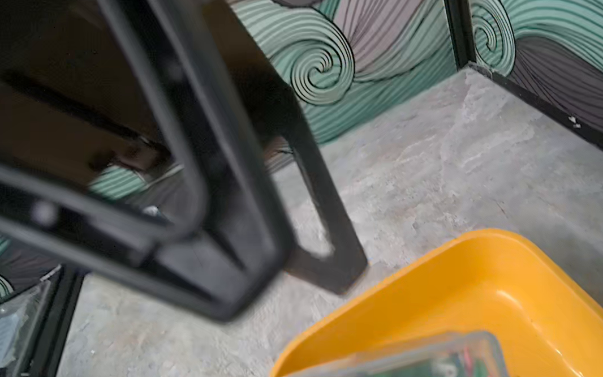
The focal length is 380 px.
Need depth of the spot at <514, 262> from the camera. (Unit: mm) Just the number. 303
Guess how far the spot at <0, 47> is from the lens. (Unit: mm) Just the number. 76
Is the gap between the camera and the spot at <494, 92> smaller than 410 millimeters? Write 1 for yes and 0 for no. 0
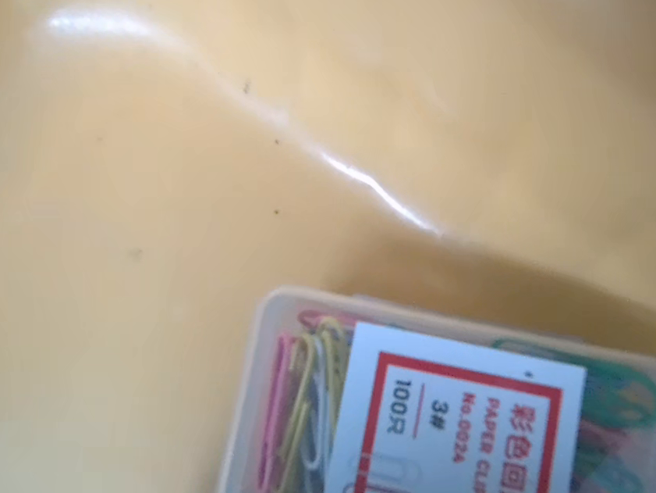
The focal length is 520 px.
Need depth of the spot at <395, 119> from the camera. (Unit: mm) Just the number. 108
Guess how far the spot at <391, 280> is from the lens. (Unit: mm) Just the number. 104
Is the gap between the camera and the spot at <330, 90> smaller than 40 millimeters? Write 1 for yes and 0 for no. 0
